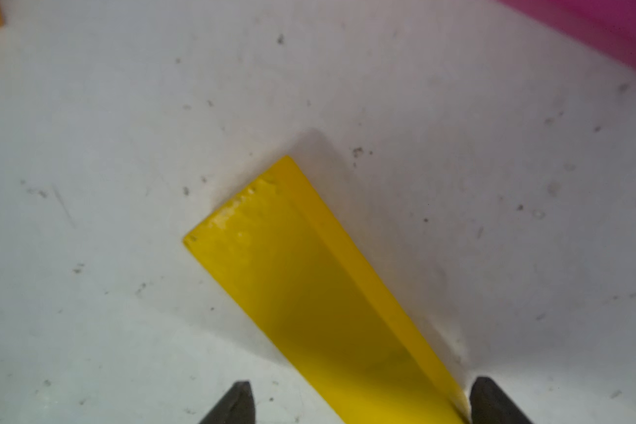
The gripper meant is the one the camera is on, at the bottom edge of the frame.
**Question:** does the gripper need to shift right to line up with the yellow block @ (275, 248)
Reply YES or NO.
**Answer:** NO.

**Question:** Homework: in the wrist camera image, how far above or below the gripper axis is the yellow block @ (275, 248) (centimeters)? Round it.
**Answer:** Up: 5 centimeters.

